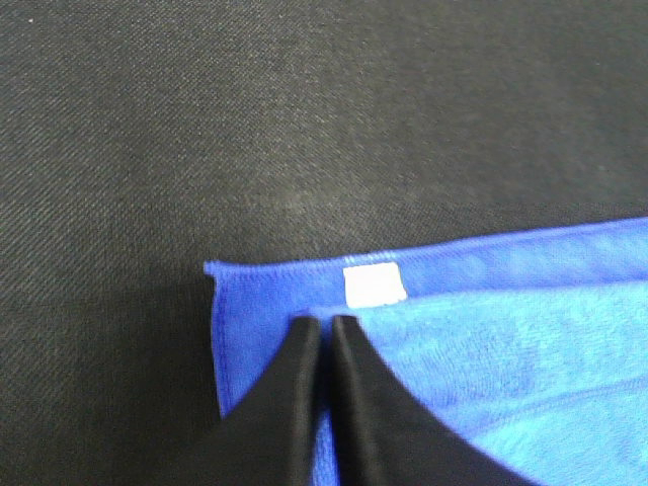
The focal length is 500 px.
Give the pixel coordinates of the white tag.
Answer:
(373, 285)

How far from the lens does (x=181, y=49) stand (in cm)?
23.5

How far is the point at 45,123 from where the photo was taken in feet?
0.654

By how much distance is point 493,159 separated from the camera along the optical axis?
26.7cm

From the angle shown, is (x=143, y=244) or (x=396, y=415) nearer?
(x=396, y=415)

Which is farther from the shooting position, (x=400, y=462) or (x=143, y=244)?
(x=143, y=244)

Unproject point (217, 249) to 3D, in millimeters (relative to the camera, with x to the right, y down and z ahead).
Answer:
(-42, 11, 199)

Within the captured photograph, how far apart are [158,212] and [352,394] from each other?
13.9cm

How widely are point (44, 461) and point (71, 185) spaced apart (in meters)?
0.095

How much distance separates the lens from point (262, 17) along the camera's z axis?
0.258 metres

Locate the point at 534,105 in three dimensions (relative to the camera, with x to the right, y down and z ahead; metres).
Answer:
(0.124, -0.067, 0.294)

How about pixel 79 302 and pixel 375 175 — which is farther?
pixel 375 175

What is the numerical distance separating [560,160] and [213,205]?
0.642 feet

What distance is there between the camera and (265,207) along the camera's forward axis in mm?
213

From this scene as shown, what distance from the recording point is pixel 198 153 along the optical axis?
21.4 cm

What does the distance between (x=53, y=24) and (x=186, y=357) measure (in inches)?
6.13

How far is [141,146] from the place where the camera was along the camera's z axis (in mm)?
208

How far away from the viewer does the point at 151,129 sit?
0.697 ft
